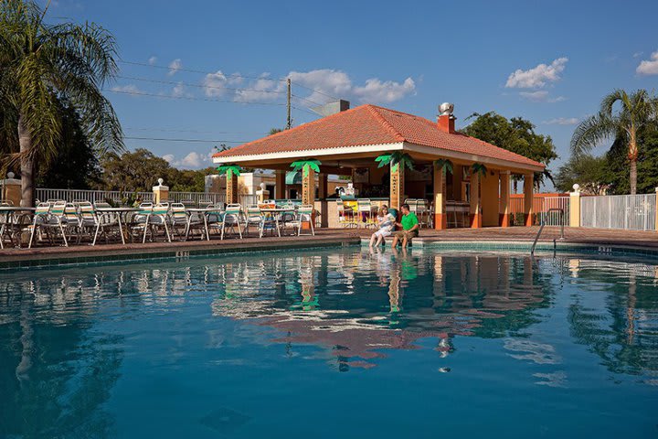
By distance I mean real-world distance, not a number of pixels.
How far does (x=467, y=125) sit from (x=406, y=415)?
4251 cm

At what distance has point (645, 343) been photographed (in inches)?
195

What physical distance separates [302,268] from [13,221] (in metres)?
7.81

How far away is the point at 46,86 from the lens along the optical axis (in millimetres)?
12602

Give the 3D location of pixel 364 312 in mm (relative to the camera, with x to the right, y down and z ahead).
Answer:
(381, 1004, 6297)

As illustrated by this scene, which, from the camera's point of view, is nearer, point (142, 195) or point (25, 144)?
point (25, 144)

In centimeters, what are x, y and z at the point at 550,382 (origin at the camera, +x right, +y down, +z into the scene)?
(149, 110, 392)

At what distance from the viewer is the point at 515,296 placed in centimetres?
734

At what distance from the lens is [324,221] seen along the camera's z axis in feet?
74.1

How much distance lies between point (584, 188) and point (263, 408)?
6024 cm

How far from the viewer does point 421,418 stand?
3379 mm

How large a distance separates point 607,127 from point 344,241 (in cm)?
1665

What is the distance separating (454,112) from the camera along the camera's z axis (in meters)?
27.4

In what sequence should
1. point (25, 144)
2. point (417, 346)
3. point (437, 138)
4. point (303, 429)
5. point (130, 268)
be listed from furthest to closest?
point (437, 138), point (25, 144), point (130, 268), point (417, 346), point (303, 429)

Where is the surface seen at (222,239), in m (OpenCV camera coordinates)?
(-2.76, 0.51, 15.06)

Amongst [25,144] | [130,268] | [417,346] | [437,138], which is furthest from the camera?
[437,138]

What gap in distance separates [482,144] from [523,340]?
23.1 meters

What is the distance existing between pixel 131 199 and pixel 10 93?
9608 millimetres

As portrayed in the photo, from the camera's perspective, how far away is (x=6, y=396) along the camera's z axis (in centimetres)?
365

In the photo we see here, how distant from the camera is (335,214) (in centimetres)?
2245

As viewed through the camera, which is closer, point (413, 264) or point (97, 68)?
point (413, 264)

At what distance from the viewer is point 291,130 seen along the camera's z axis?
81.9 ft
